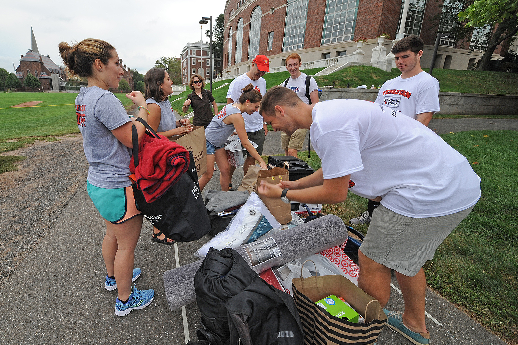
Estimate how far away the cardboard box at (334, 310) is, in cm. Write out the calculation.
Edges: (324, 298), (358, 322)
Real span: about 27.6 cm
Span in the image = sqrt((358 - 324)^2 + (322 - 298)^2) = 42 px
Focal length: about 250 px
Depth = focal length * real span / span in the image = 250 * 27.6 / 42 = 164.3 cm
